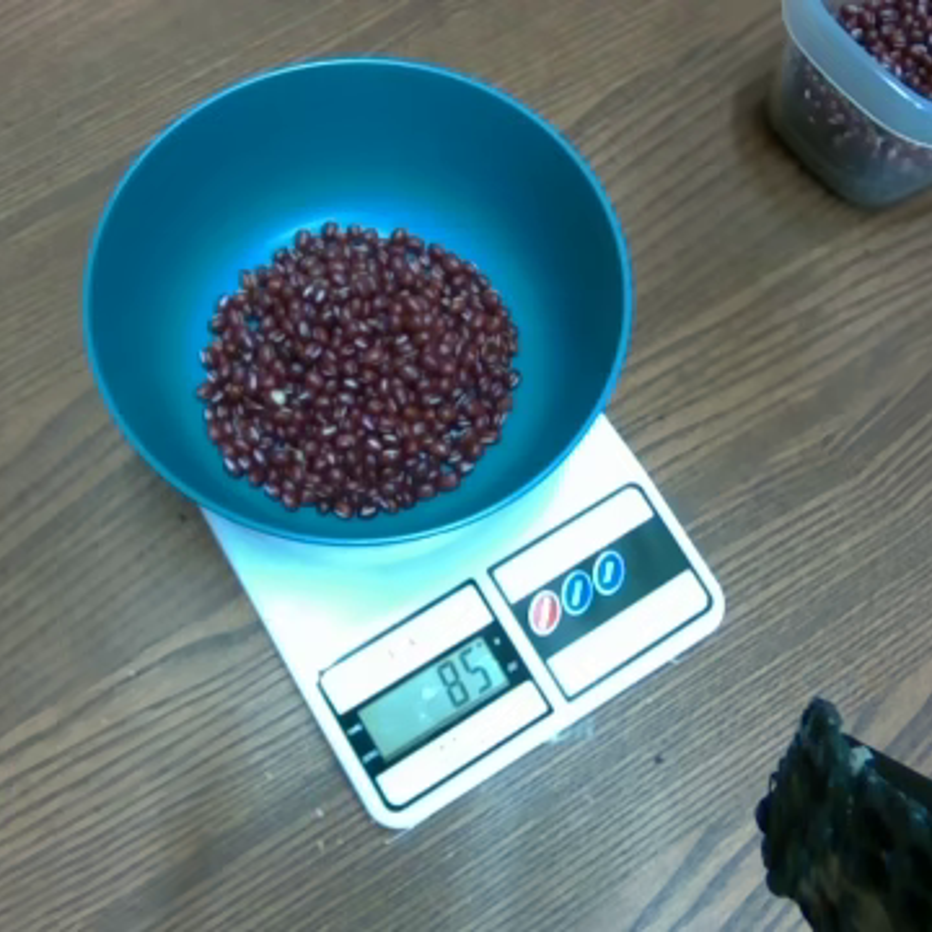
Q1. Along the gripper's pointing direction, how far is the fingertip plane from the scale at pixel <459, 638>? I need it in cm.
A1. 17.9 cm.

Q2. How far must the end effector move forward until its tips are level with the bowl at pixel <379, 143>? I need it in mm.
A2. 261 mm.

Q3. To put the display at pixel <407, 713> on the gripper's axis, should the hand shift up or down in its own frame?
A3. Down.

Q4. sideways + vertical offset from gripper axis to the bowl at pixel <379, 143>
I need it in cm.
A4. Left: 0.5 cm / up: 4.3 cm.

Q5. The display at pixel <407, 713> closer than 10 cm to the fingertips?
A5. No.

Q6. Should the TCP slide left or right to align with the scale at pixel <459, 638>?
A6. Right.

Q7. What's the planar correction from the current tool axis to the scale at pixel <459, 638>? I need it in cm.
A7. Right: 2.5 cm / down: 11.9 cm.

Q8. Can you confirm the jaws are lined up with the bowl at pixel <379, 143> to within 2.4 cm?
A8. No.

